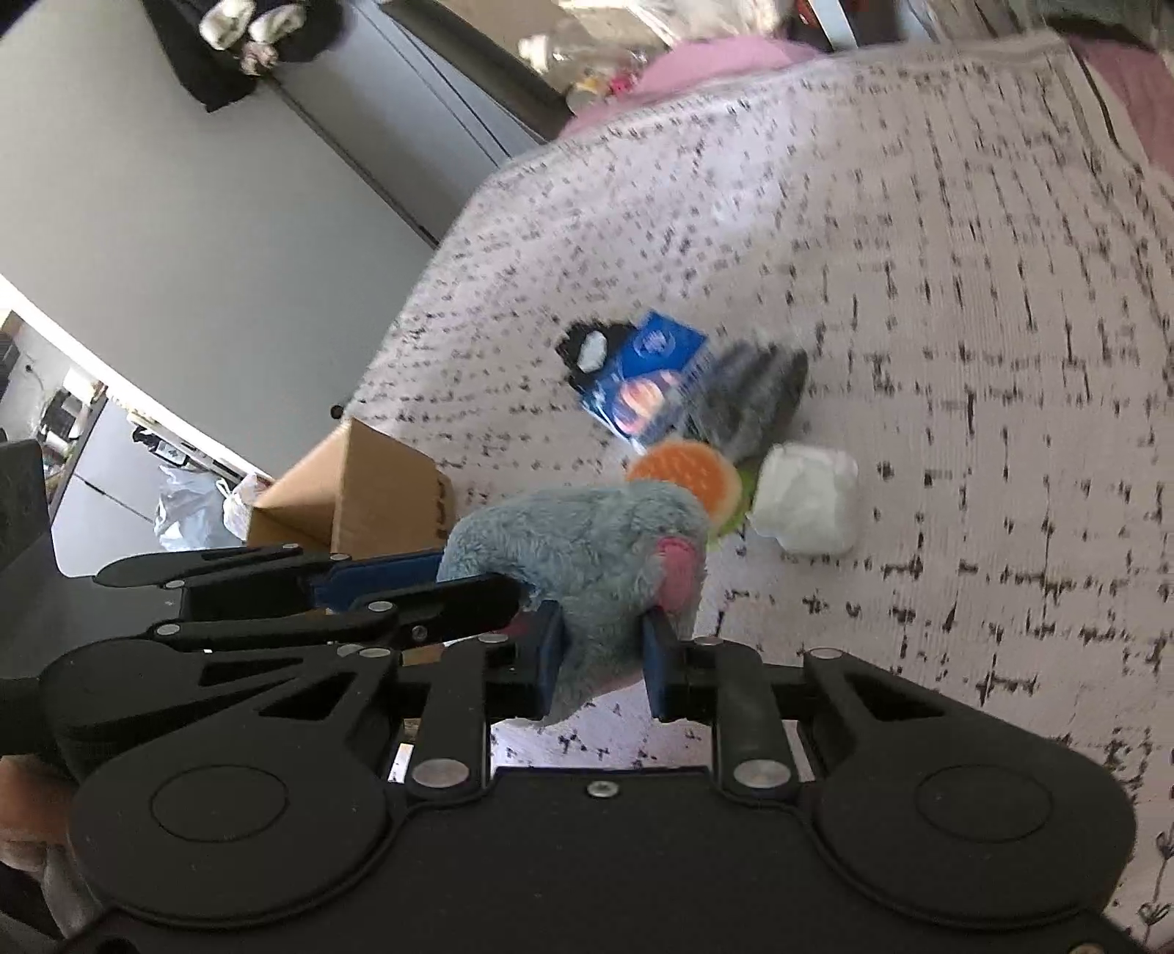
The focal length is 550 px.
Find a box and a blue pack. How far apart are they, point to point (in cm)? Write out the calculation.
Box: at (365, 494), depth ≈ 30.7 cm
Blue pack: at (642, 392), depth ≈ 29.1 cm
Difference in the image plane ≈ 17.3 cm
Depth difference = 30.7 - 29.1 = 1.6 cm
Straight-line distance = √(difference in the image plane² + depth difference²) = √(17.3² + 1.6²) = 17.4 cm
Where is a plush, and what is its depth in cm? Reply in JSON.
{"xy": [621, 551], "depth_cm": 13.7}
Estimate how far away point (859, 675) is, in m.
0.077
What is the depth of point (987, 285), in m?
0.224
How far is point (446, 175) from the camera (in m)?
1.358
